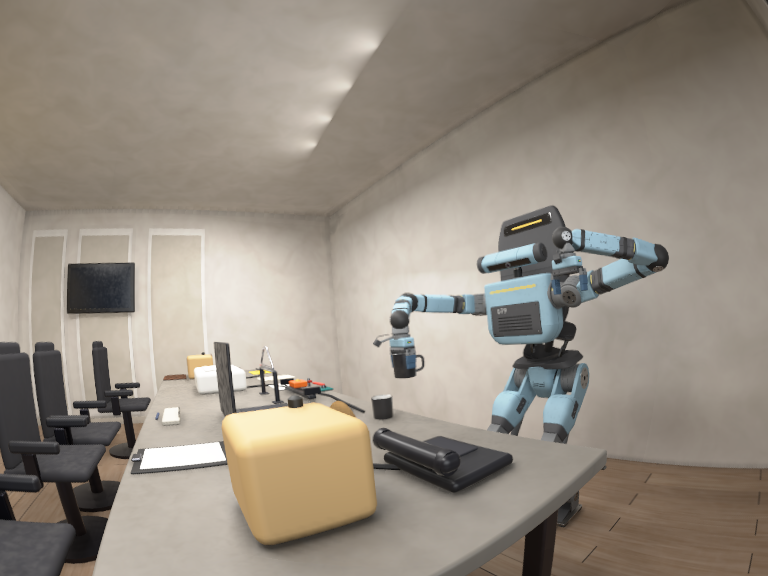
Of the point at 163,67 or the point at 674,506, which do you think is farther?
the point at 163,67

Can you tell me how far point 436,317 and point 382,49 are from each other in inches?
100.05

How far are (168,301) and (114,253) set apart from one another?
3.505 feet

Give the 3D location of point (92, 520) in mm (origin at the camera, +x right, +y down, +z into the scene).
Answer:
(-1751, 1397, 1284)

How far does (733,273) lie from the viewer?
52.09 inches

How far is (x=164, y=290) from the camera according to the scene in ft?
14.004

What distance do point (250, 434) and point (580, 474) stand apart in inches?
28.27

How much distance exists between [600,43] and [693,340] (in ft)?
7.139

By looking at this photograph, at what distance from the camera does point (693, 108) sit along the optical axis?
1.402m

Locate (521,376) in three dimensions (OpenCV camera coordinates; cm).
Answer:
(73.8, 47.5, 176.8)

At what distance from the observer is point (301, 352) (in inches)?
207.62

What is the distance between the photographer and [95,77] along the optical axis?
164.0 centimetres

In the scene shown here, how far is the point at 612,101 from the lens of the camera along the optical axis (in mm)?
1890

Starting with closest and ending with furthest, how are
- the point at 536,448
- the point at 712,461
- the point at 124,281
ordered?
1. the point at 536,448
2. the point at 712,461
3. the point at 124,281

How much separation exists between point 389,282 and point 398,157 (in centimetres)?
150.0

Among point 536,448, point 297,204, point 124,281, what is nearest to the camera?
point 536,448

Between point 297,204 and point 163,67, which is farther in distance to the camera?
point 297,204

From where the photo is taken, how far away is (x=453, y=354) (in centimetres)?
339.5

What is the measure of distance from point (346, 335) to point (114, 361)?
3458mm

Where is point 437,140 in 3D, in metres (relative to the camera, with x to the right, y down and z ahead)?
(0.565, -1.558, 3.502)

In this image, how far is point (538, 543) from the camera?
28.42 inches

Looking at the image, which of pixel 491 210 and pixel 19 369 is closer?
pixel 19 369

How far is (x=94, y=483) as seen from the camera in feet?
5.315
